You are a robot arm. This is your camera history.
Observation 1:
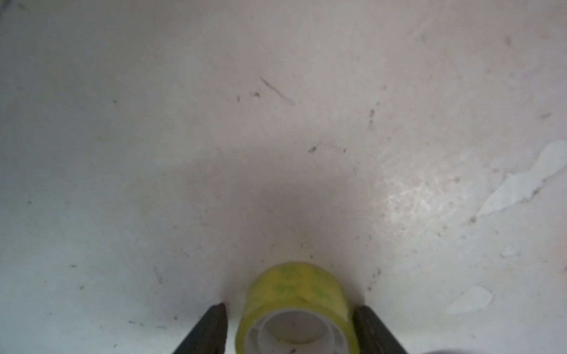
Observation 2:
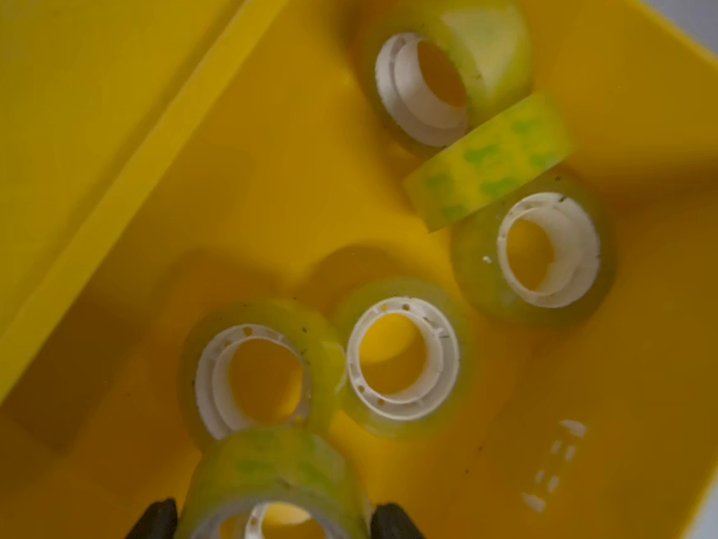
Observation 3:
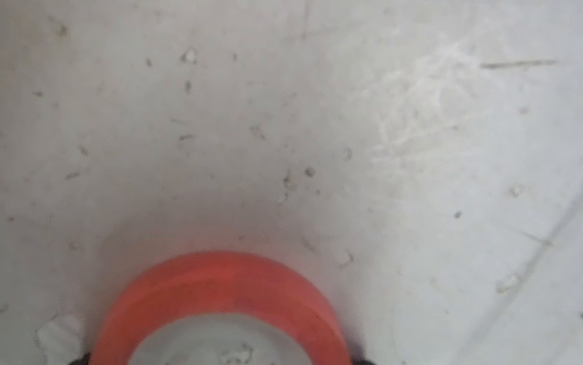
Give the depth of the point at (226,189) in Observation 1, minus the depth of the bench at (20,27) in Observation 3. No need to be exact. 2 cm
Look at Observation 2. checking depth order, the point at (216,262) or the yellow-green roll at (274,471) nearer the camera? The yellow-green roll at (274,471)
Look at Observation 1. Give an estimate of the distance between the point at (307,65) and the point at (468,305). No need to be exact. 10 cm
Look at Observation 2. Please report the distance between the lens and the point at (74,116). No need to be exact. 7 cm
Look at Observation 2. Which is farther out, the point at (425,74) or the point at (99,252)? The point at (425,74)
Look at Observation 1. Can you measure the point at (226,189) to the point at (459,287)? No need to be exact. 9 cm
